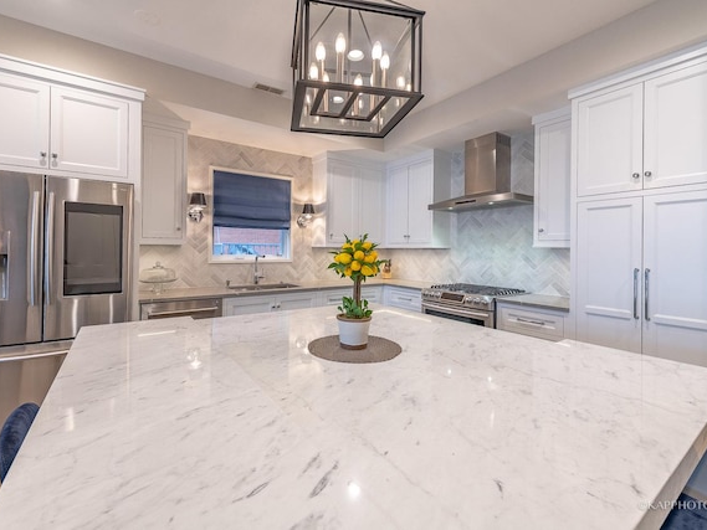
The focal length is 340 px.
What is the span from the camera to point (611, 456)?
664mm

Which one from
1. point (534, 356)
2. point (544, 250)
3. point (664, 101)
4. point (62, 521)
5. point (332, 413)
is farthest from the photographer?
point (544, 250)

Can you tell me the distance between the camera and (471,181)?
11.5 ft

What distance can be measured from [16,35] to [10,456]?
277 centimetres

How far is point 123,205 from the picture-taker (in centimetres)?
232

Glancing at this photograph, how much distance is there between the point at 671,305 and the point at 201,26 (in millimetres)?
3406

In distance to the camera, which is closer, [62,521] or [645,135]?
[62,521]

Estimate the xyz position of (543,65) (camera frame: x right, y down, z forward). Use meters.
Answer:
(1.42, -1.50, 2.60)

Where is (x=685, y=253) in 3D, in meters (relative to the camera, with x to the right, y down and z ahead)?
(1.89, -0.06, 2.01)

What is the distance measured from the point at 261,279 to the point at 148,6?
2.56 m

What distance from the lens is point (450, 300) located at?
3226mm

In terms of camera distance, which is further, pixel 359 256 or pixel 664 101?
pixel 664 101

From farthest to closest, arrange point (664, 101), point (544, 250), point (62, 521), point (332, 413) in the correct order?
point (544, 250) → point (664, 101) → point (332, 413) → point (62, 521)

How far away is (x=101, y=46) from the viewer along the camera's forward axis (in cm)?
239

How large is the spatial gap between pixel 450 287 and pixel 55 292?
326 cm

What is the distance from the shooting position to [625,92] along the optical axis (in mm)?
2247

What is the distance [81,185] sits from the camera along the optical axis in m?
2.17

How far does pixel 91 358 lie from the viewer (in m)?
1.16

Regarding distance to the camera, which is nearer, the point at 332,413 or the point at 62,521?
the point at 62,521

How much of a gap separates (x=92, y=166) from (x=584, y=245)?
3448 millimetres

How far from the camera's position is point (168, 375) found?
1.02 m

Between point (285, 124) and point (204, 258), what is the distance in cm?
161

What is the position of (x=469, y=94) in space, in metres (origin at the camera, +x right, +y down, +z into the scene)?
(1.04, -1.53, 3.10)
